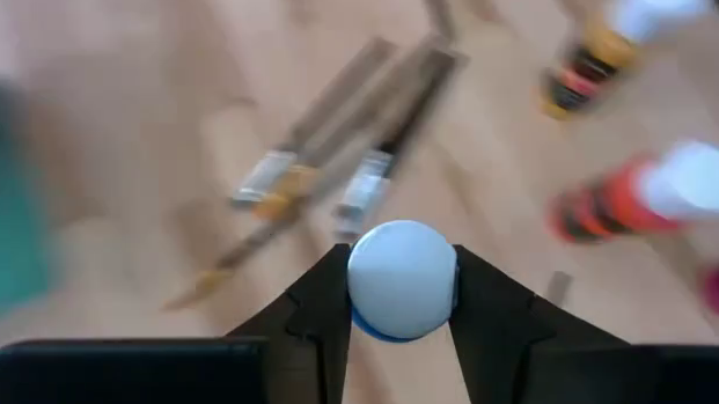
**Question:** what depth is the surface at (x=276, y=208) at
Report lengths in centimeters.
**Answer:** 24.9 centimeters

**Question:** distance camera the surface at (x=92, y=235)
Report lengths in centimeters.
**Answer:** 25.3 centimeters

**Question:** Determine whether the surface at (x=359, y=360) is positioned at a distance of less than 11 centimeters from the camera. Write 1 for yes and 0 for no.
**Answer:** 0

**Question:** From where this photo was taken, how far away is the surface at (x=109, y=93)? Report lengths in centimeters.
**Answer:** 27.5 centimeters

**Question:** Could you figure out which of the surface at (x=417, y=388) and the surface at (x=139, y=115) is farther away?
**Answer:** The surface at (x=139, y=115)

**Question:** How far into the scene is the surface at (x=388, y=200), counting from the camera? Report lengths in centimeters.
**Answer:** 24.5 centimeters

